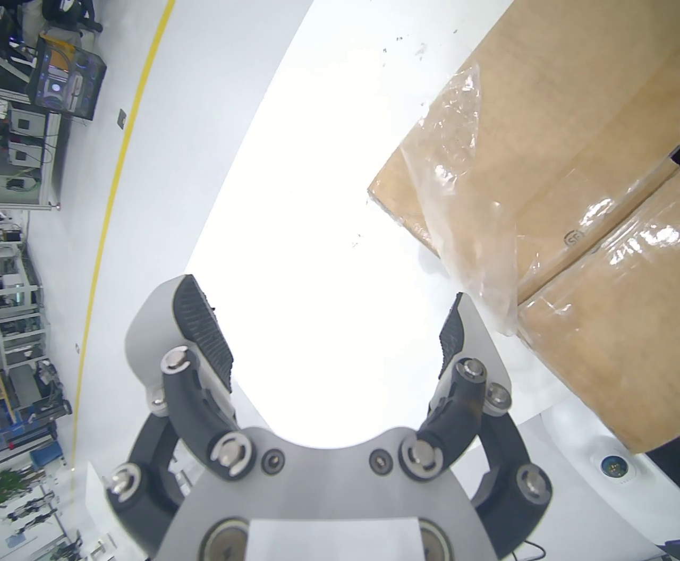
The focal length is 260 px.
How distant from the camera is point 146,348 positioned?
8.1cm

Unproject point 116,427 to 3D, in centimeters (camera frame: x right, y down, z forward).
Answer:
(-237.0, 159.6, 263.0)

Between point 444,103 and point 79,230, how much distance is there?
3.332 m

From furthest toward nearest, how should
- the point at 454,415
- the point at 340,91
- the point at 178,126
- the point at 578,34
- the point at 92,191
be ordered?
the point at 92,191 → the point at 178,126 → the point at 340,91 → the point at 578,34 → the point at 454,415

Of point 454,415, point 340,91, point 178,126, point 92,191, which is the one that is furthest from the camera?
point 92,191

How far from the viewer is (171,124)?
4.788 feet

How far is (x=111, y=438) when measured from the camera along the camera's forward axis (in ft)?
9.089

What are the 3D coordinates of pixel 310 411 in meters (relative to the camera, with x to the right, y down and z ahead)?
(-0.037, 0.235, 0.459)

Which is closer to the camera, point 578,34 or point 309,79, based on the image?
point 578,34

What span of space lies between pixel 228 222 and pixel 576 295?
49.8cm

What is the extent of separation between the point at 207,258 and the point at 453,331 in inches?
20.96

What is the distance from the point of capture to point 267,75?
1.105 m

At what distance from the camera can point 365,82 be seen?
1.072 ft

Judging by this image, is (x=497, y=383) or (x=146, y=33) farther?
(x=146, y=33)

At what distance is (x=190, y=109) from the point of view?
136.5 centimetres

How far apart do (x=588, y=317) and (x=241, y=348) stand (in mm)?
520

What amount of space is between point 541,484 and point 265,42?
157.2cm

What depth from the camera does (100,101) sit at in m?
1.843

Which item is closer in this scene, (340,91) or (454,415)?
(454,415)

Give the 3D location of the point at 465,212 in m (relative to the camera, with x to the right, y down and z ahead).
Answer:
(0.084, -0.044, 0.157)

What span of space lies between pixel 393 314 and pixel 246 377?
348 mm

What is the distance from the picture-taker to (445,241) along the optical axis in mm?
165

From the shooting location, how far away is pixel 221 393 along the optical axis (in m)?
0.085
